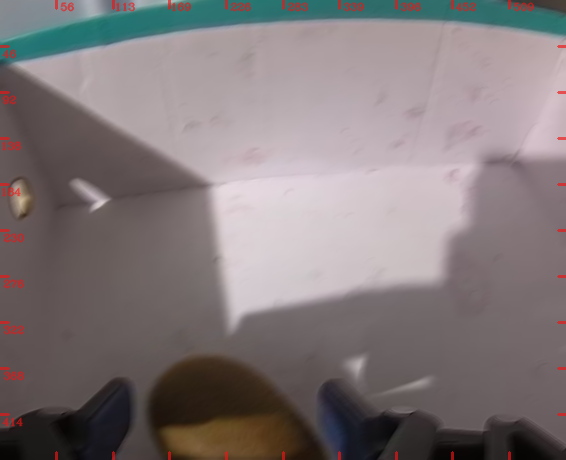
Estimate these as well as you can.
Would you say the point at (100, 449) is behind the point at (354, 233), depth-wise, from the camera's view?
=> No.
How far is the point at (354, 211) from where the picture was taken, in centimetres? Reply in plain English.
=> The point at (354, 211) sits about 25.3 cm away.
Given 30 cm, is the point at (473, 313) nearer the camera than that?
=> Yes.
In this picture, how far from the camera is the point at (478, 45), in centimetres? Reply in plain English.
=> 21.0 cm.
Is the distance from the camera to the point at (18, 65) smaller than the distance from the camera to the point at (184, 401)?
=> No.
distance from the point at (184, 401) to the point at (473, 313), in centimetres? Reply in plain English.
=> Looks like 14.5 cm.
